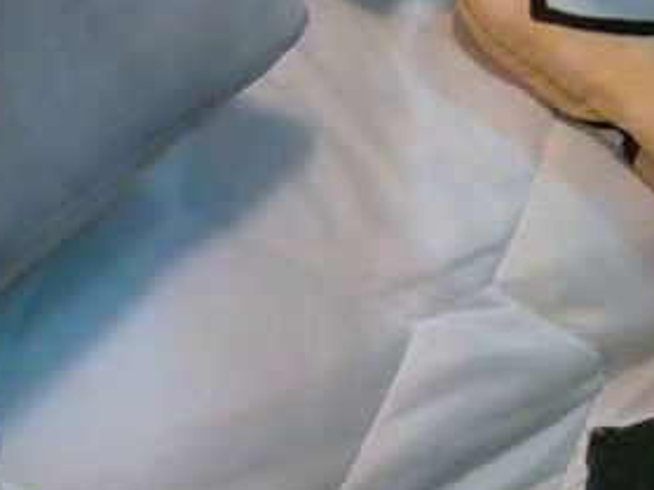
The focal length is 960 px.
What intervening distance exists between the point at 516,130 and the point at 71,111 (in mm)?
198

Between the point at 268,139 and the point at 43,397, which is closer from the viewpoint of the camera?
the point at 43,397

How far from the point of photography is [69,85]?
0.223 m

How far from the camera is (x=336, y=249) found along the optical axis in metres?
0.335

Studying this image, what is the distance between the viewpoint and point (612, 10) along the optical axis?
373 mm

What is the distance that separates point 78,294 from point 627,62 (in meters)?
0.212

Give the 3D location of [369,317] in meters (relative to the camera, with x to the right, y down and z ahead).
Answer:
(0.014, 0.025, 0.334)

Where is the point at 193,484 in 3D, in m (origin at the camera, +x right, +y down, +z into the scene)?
(-0.042, 0.076, 0.297)

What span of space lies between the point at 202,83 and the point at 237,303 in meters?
0.087

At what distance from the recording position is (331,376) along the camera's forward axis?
0.324 m

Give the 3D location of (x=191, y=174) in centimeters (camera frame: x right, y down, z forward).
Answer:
(-4.6, -2.3, 32.6)

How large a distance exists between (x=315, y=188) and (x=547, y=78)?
0.096 meters

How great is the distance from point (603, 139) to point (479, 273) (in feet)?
0.240

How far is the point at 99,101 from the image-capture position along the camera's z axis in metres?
0.230

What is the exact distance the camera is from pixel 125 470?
287 millimetres

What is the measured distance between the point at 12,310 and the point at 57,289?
16 mm

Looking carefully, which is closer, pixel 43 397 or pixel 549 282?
pixel 43 397

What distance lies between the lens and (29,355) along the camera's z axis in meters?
0.284

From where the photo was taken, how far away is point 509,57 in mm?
370

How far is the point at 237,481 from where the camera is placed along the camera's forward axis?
0.305 meters
